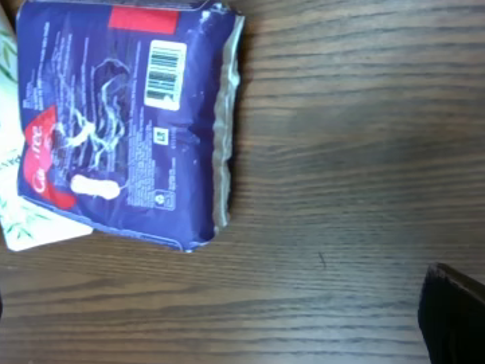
If something struck the barcode on its left as seen in the photo, would the barcode move toward the edge or the middle of the frame?
Answer: the middle
For the barcode to come late in a sideways sweep across the picture, which side should the sweep start on, right or left?
Answer: right
